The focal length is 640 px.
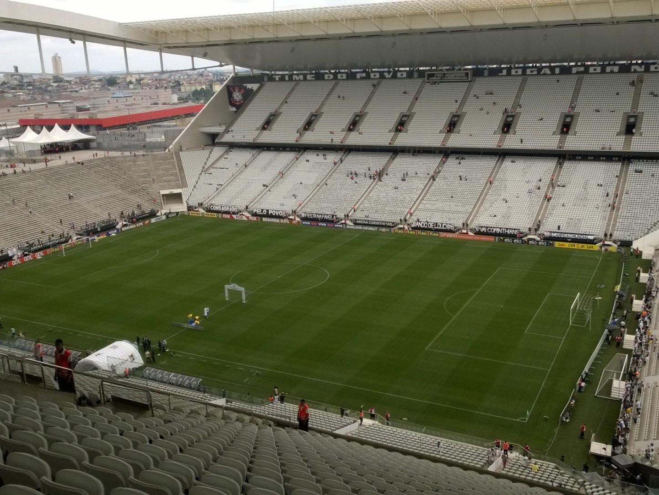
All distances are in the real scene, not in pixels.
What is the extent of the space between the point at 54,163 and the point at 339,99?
29597 millimetres

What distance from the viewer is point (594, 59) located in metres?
58.1

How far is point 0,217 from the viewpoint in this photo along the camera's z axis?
50644 millimetres

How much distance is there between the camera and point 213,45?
59268 millimetres

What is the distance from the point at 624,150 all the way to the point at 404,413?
38357 millimetres

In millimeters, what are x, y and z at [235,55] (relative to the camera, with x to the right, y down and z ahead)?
(-9608, -19642, 65589)

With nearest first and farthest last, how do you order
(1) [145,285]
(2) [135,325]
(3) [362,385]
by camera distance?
1. (3) [362,385]
2. (2) [135,325]
3. (1) [145,285]

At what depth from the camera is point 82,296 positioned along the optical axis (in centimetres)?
3869

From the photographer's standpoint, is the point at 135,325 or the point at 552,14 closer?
the point at 135,325

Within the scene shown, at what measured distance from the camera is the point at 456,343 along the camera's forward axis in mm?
30380

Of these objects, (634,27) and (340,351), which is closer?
(340,351)

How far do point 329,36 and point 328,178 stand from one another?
1292 centimetres

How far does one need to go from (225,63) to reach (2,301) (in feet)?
129

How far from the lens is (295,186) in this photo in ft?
200

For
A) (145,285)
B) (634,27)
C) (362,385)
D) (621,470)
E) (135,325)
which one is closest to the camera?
(621,470)

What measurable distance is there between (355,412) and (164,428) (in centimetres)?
1455

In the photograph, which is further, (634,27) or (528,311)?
(634,27)

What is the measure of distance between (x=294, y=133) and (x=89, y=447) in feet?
202

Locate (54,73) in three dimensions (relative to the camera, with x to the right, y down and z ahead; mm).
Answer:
(-16976, -10737, 39863)

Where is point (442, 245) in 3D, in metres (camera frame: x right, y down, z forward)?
(8.36, -0.15, 46.96)

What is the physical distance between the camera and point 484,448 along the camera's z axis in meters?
21.3

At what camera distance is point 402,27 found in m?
51.5

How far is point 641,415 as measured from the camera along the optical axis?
75.3ft
